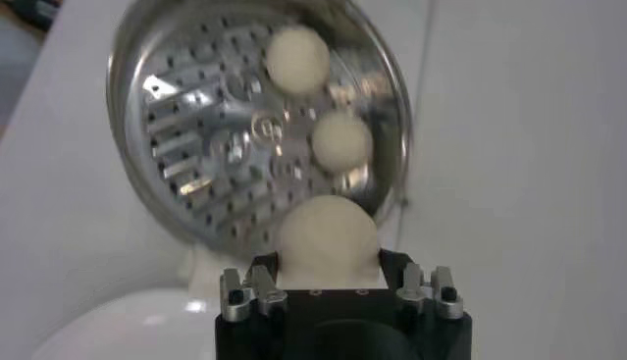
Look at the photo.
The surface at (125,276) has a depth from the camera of 0.417 m.
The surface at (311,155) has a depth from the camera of 0.389 m.
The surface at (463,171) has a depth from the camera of 0.511 m.
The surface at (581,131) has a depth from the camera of 0.376 m.
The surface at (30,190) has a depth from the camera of 0.391 m.
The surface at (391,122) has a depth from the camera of 0.364 m.
